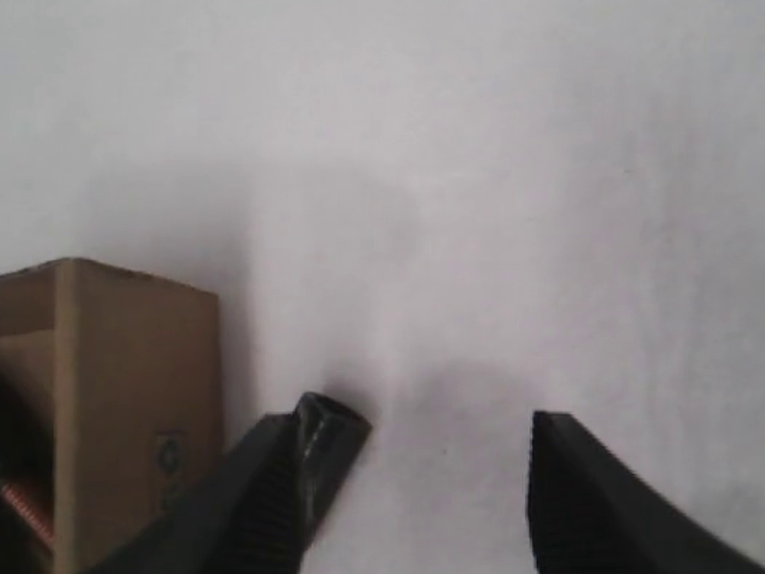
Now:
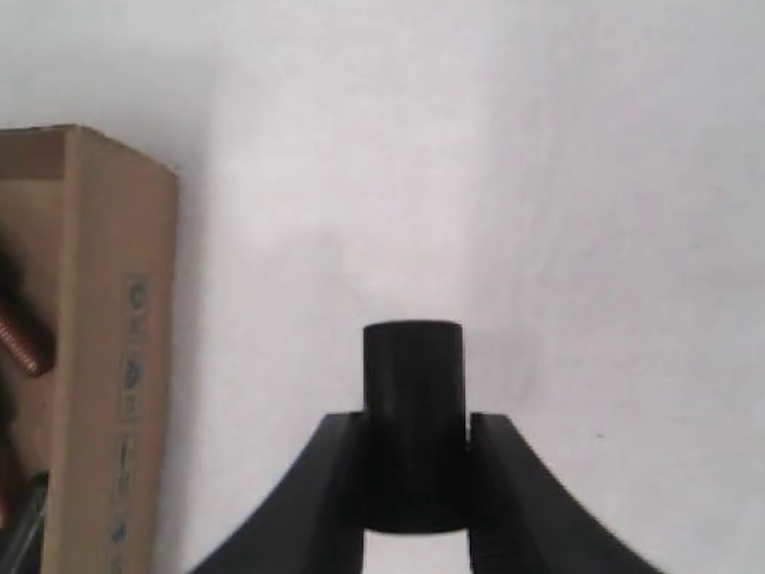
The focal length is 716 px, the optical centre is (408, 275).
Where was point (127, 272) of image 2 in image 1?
[152, 429]
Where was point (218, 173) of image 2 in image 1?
[260, 292]
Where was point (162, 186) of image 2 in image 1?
[196, 317]
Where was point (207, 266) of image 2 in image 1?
[256, 406]
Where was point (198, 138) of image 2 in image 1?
[234, 255]
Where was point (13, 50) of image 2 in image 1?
[38, 189]
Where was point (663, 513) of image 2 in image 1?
out of view
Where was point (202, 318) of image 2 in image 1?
hidden
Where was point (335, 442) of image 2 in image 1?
on the gripper
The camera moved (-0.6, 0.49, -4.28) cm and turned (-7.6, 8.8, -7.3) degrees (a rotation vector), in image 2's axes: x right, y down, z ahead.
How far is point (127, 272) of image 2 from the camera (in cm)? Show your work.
Match in image 1: (152, 429)
Lens distortion: small
With the camera's turn undone = (152, 429) rotated by (7.6, -8.8, 7.3) degrees = (13, 297)
Disparity in x = 13 - 127 = -114 px
Pixels from centre = 13 - 408 = -395 px
Depth = (focal length × move right - pixels from centre × move ahead) / disparity = (716 × (-0.6) - (-395) × (-4.28)) / (-114) = (-429.6 - 1690.6) / (-114) = -2120.2 / (-114) = 18.6 cm
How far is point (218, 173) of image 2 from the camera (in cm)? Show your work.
Match in image 1: (260, 292)
Lens distortion: small
With the camera's turn undone = (260, 292) rotated by (7.6, -8.8, 7.3) degrees = (144, 168)
Disparity in x = 144 - 218 = -74 px
Pixels from centre = 144 - 408 = -264 px
Depth = (focal length × move right - pixels from centre × move ahead) / disparity = (716 × (-0.6) - (-264) × (-4.28)) / (-74) = (-429.6 - 1129.92) / (-74) = -1559.52 / (-74) = 21.1 cm
